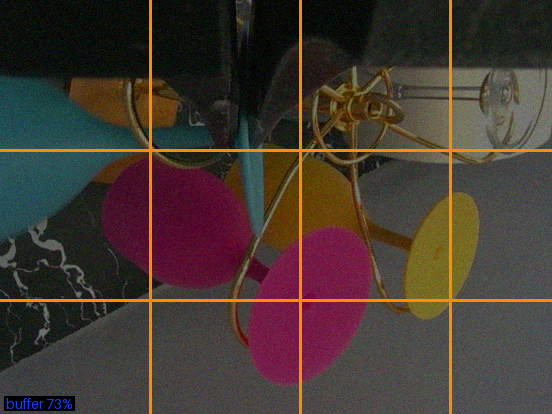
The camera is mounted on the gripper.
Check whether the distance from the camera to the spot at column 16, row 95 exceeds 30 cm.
No
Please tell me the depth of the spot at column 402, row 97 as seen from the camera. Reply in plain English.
Approximately 48.6 cm.
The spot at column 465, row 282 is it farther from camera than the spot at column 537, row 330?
Yes
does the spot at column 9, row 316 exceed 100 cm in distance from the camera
No
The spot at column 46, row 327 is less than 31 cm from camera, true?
No
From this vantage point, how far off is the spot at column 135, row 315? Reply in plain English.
Roughly 51.7 cm.
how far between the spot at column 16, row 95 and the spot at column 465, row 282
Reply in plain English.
About 49.0 cm, straight-line.
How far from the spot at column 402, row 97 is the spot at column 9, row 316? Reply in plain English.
Roughly 48.7 cm in a straight line.
